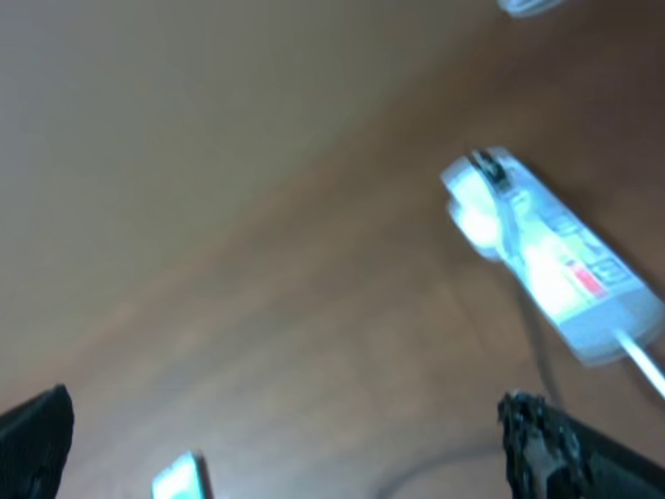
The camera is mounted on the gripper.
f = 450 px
1. From the camera's point of view, which is nearer: point [538, 412] or point [189, 269]? Reply in plain English.
Between point [538, 412] and point [189, 269], the lens is nearest to point [538, 412].
2. How far off is point [352, 429] from whoever took this picture? Reply in plain English.
The z-distance from the camera to point [352, 429] is 16.0 inches.
3. Tell me how far into the scene point [628, 89] sits, measured from the camera. Reply in plain English.
The depth of point [628, 89] is 17.5 inches.
4. Report the depth value at point [104, 169]. Reply in plain English.
From where the picture was taken, point [104, 169] is about 21.9 inches away.
5. Depth to point [574, 36], please. Reply in plain English.
The z-distance from the camera to point [574, 36] is 20.2 inches.
6. Give me the depth of point [158, 119]. Reply in plain English.
Relative to the camera, point [158, 119] sits at a depth of 21.1 inches.
